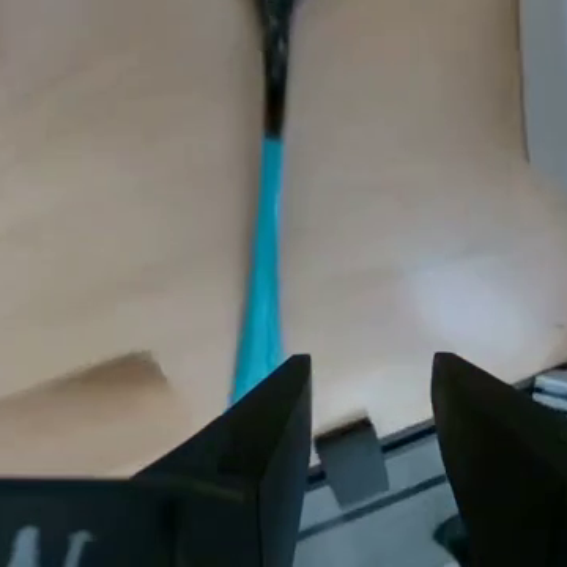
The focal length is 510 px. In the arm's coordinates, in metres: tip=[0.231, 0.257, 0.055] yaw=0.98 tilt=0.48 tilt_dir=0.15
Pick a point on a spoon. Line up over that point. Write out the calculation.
Spoon: at (260, 251)
Spot straight below the gripper: (294, 233)
Offset right in the picture ≈ -0.011 m
Offset up in the picture ≈ -0.003 m
Picture right, in the arm's axes = (cos(yaw), sin(yaw)) = (cos(0.98), sin(0.98)) = (0.557, 0.830)
Picture up, in the arm's axes = (-sin(yaw), cos(yaw)) = (-0.830, 0.557)
Move = offset right × picture right + offset up × picture up = -0.011 × (0.557, 0.830) + (-0.003) × (-0.830, 0.557) = (-0.004, -0.011) m
Goal = tip + move = (0.231, 0.257) + (-0.004, -0.011) = (0.227, 0.246) m
Distance to move = √((-0.004)² + (-0.011)²) = 0.012 m
Lined up before moving (within 0.02 m)? 0.012 < 0.02, so yes
